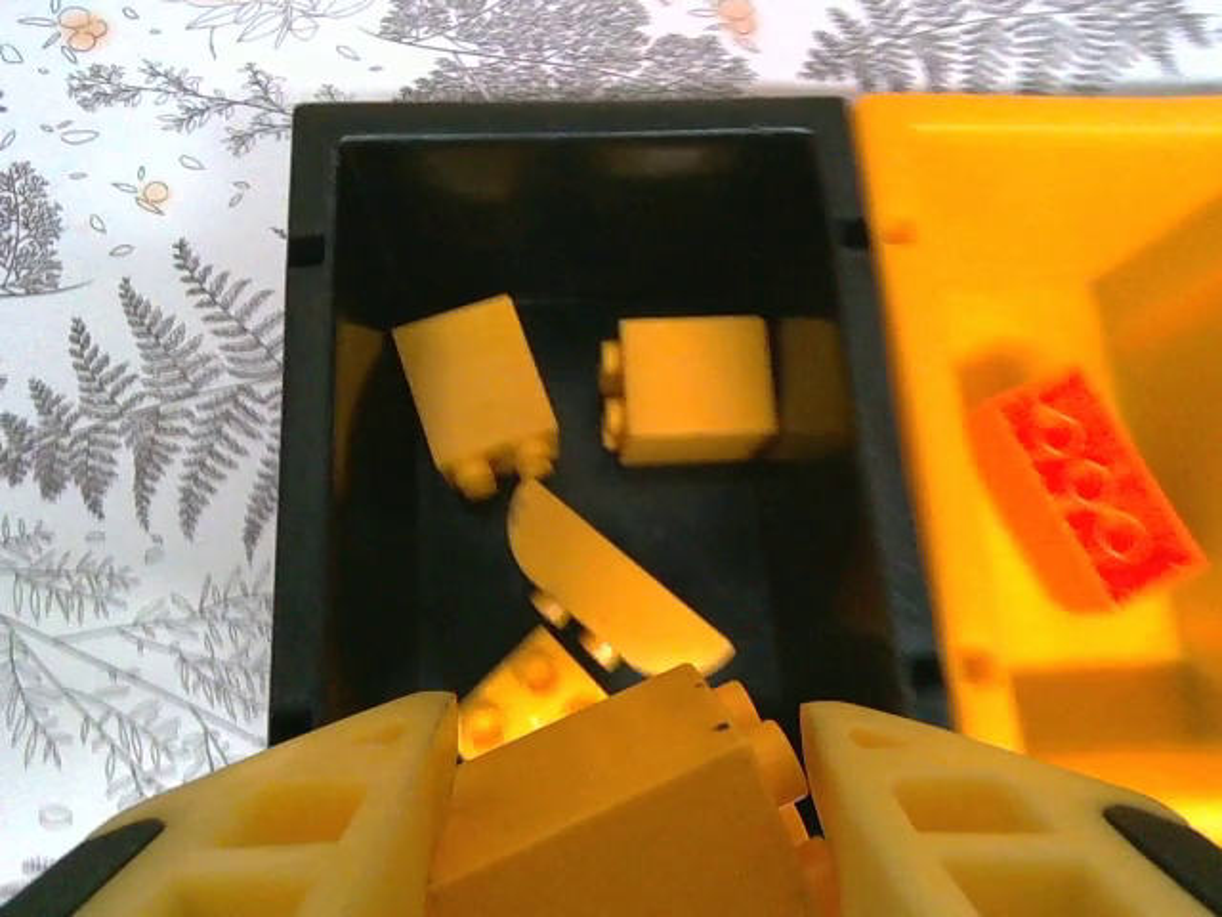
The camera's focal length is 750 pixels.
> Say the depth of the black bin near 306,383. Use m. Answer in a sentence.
The black bin near 306,383 has a depth from the camera of 0.139 m.
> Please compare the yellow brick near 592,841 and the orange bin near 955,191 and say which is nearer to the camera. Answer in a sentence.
Of the yellow brick near 592,841 and the orange bin near 955,191, the camera is closer to the yellow brick.
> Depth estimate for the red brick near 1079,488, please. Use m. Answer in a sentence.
In camera coordinates, the red brick near 1079,488 has a depth of 0.206 m.
